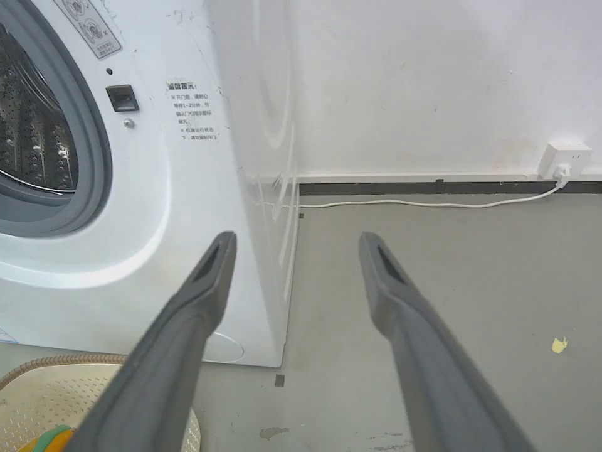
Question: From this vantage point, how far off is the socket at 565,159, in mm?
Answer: 777 mm

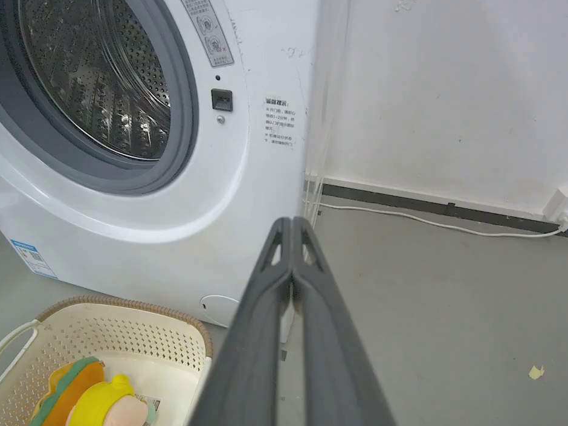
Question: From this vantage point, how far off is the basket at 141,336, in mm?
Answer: 529 mm

